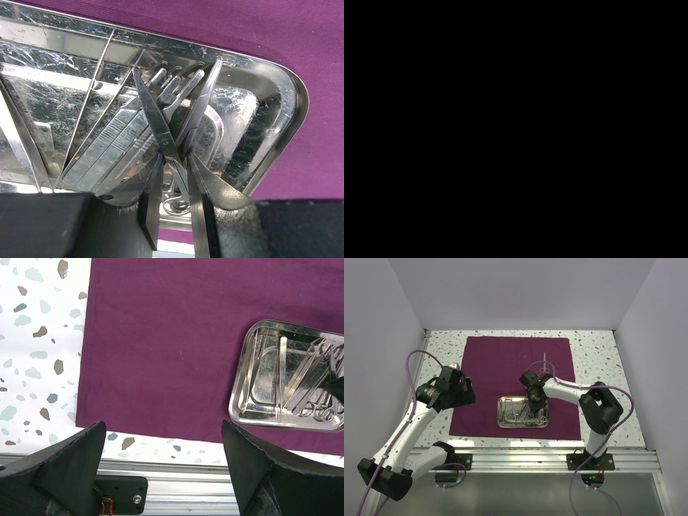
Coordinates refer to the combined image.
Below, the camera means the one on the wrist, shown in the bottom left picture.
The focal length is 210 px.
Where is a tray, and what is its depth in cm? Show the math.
Pixel: (242, 414)
Opposite edges: (285, 427), (294, 324)
Size in pixels = sqrt((294 - 285)**2 + (427 - 324)**2) = 103 px
Real size ~ 16.8 cm
Distance from the camera = focal length * real size / size in pixels = 210 * 16.8 / 103 = 34.3 cm
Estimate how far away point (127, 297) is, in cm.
26.4
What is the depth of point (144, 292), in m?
0.265
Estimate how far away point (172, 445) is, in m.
0.339
